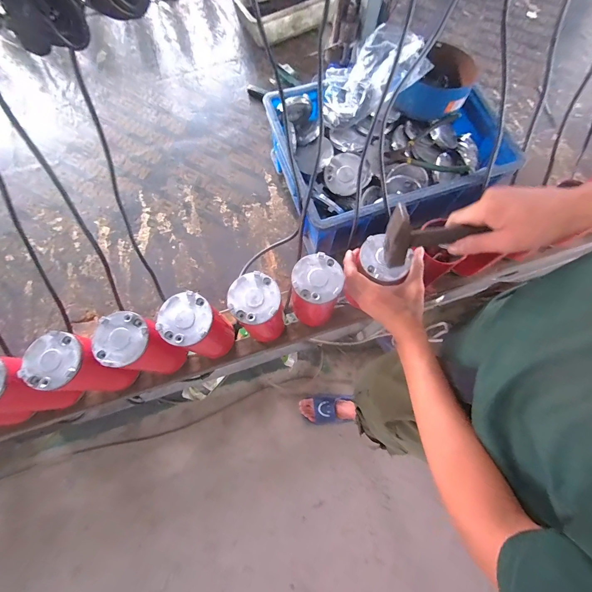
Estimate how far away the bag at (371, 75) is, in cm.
51.1
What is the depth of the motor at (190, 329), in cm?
49.7
